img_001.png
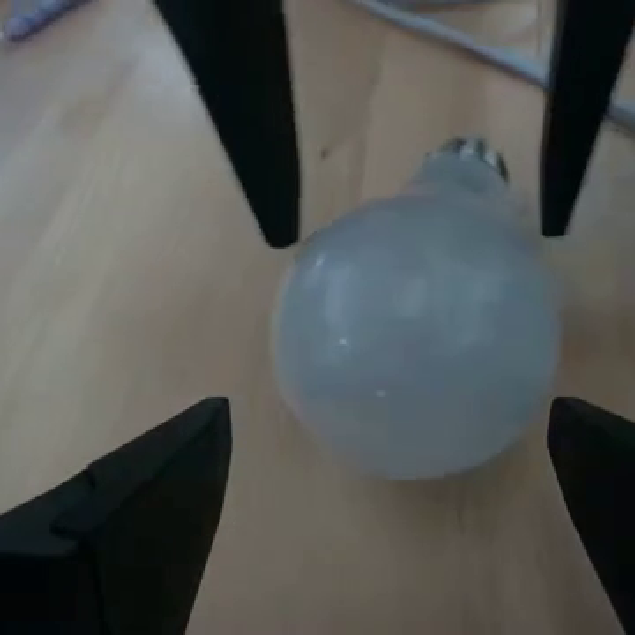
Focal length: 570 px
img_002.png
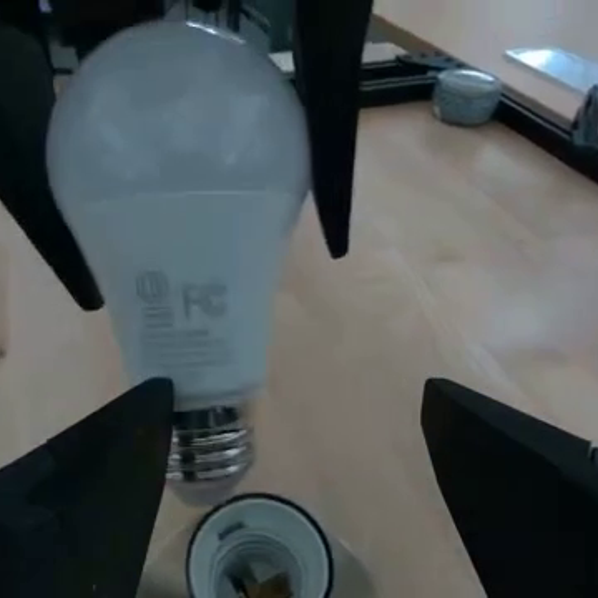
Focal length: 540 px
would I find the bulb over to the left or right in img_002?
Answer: left
